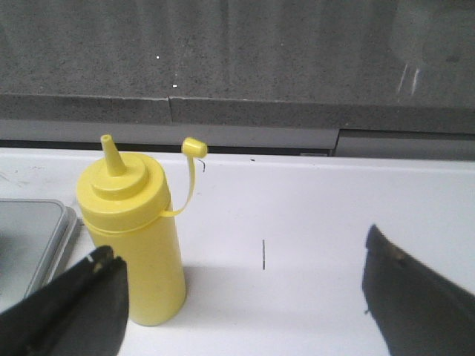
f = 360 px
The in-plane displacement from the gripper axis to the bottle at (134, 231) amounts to 7.2 cm left and 5.5 cm down.
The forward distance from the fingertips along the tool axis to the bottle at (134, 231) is 11.9 cm.
